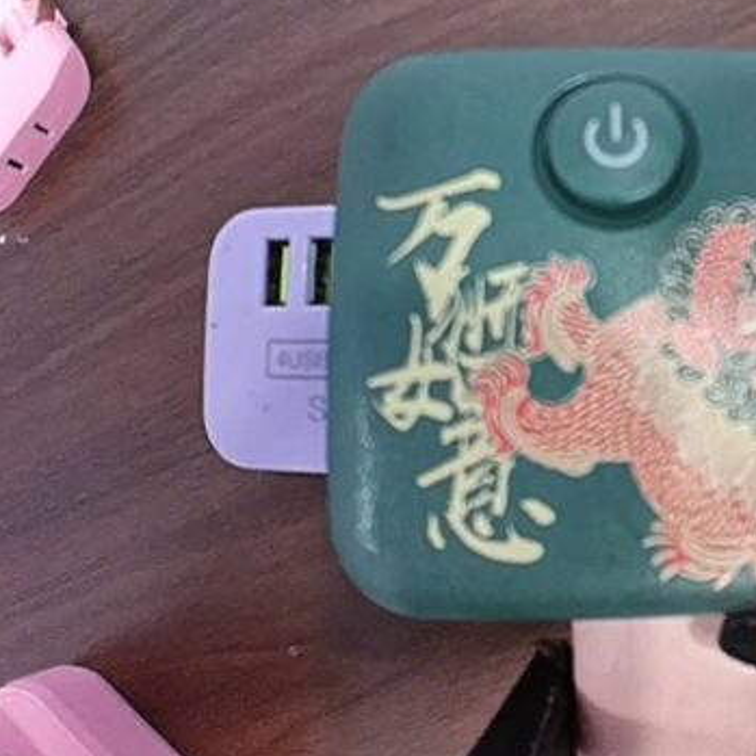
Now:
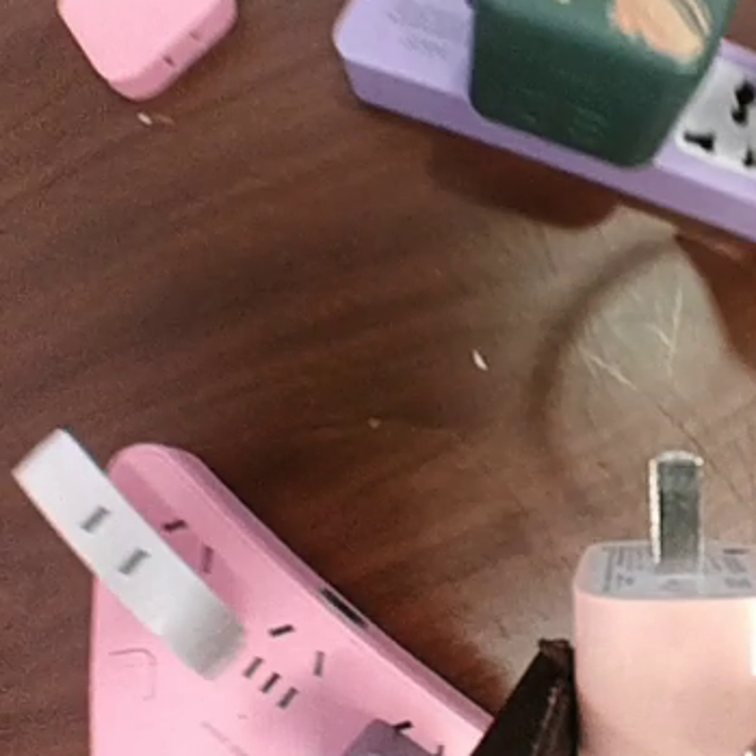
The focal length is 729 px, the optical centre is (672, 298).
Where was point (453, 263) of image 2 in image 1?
hidden
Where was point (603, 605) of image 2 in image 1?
moved
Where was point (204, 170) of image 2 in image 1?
[64, 306]
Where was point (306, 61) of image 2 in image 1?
[170, 145]
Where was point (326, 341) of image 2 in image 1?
[219, 540]
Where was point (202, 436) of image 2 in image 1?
[101, 648]
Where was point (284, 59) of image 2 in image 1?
[145, 145]
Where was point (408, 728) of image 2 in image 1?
out of view
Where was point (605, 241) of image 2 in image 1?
hidden
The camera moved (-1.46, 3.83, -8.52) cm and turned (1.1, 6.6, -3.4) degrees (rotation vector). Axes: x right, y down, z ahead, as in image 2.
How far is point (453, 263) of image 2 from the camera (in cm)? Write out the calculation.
Same point in image 1: hidden, so can't triangulate
Depth by eye ≈ 22.3 cm
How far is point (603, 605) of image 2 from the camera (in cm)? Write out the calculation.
Same point in image 1: it moved, so can't triangulate
Depth by eye ≈ 7.6 cm
